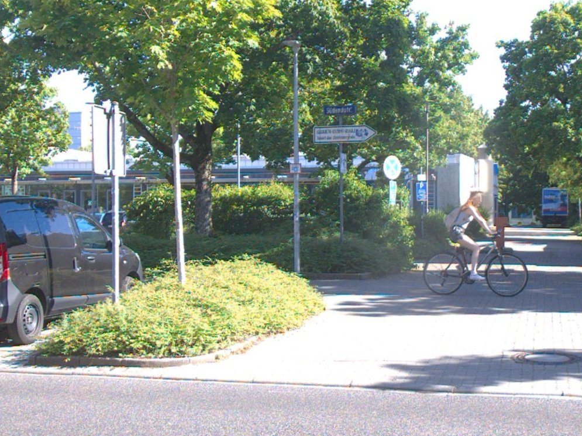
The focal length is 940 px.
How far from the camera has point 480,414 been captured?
7.67m

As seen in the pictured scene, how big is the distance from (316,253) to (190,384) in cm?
1032

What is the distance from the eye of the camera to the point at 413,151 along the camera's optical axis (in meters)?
37.0

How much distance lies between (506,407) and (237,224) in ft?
51.4

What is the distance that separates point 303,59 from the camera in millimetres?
20580

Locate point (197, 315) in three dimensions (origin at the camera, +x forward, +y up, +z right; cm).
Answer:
(1108, -109, -109)

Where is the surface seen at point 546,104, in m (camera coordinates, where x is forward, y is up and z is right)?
(48.50, 5.54, 13.13)

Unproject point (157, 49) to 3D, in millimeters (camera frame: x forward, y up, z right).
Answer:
(11019, 1876, -1556)

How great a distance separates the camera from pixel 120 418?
7.49 meters

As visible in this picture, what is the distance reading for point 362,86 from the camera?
21696 millimetres

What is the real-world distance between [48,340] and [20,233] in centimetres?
170

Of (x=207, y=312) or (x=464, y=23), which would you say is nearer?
(x=207, y=312)

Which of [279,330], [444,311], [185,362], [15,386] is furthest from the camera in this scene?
[444,311]

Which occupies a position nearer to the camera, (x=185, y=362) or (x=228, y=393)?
(x=228, y=393)

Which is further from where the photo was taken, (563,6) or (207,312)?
(563,6)

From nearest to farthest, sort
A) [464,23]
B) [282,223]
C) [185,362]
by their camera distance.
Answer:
[185,362]
[282,223]
[464,23]

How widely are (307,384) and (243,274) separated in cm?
404

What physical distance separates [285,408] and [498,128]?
4374cm

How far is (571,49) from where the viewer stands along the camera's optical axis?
153 ft

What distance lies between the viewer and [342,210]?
22971 mm

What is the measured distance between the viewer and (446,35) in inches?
1501

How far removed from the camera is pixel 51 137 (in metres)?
43.2

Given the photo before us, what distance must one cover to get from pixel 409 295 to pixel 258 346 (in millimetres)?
5367
